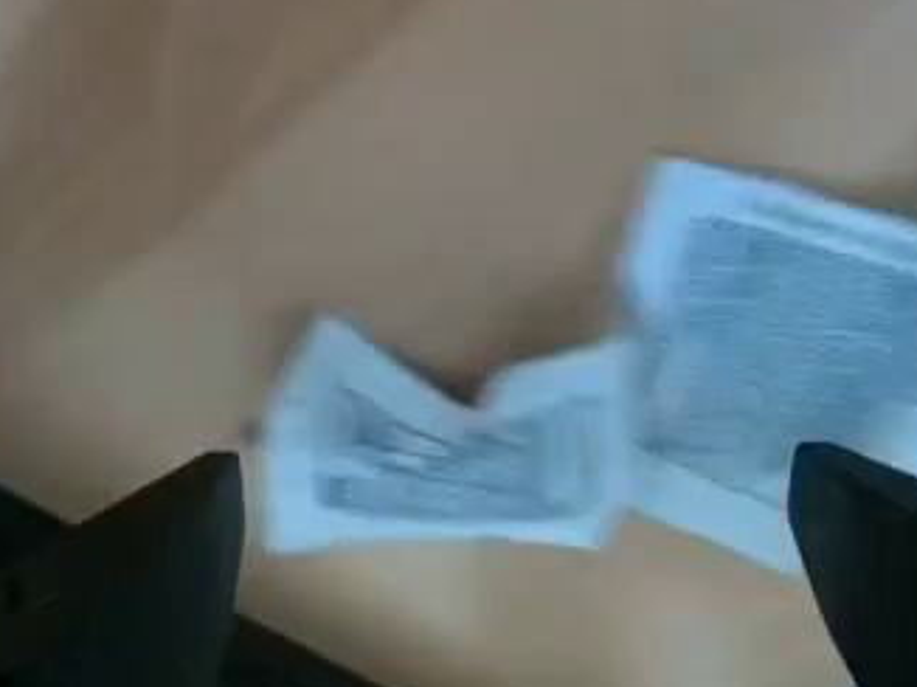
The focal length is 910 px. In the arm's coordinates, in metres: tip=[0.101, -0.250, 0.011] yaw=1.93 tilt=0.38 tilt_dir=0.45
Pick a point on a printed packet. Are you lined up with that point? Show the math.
Printed packet: pixel (434, 460)
Where the gripper would land: (502, 413)
Gap right in the picture ~ -0.008 m
Gap up in the picture ~ -0.008 m
Picture right, in the arm's axes = (cos(yaw), sin(yaw)) = (cos(1.93), sin(1.93)) = (-0.352, 0.936)
Picture up, in the arm's axes = (-sin(yaw), cos(yaw)) = (-0.936, -0.352)
Move = gap right * picture right + gap up * picture up = -0.008 * (-0.352, 0.936) + (-0.008) * (-0.936, -0.352) = (0.010, -0.005) m
Target = tip + move = (0.101, -0.250) + (0.010, -0.005) = (0.111, -0.255) m
Distance to move = sqrt(0.010**2 + (-0.005)**2) = 0.011 m
Lined up (within 0.02 m)? 0.011 < 0.02, so yes
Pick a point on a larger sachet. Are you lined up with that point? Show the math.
Larger sachet: pixel (819, 325)
Where the gripper would land: (502, 413)
Gap right in the picture ~ 0.038 m
Gap up in the picture ~ 0.013 m
Picture right, in the arm's axes = (cos(yaw), sin(yaw)) = (cos(1.93), sin(1.93)) = (-0.352, 0.936)
Picture up, in the arm's axes = (-sin(yaw), cos(yaw)) = (-0.936, -0.352)
Move = gap right * picture right + gap up * picture up = 0.038 * (-0.352, 0.936) + 0.013 * (-0.936, -0.352) = (-0.026, 0.031) m
Target = tip + move = (0.101, -0.250) + (-0.026, 0.031) = (0.075, -0.219) m
Distance to move = sqrt((-0.026)**2 + 0.031**2) = 0.040 m
Lined up (within 0.02 m)? 0.040 >= 0.02, so no
